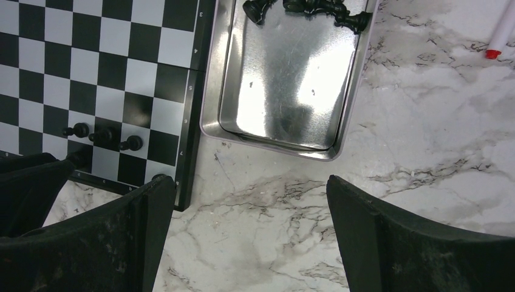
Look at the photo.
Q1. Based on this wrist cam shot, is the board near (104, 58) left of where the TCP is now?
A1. yes

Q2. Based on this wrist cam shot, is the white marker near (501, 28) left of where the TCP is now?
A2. no

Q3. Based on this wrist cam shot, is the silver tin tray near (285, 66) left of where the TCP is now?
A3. no

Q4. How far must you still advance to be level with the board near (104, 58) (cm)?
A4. roughly 15cm

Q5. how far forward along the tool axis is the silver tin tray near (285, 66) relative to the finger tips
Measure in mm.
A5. roughly 129mm

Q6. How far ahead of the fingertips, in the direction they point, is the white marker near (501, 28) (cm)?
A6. roughly 12cm

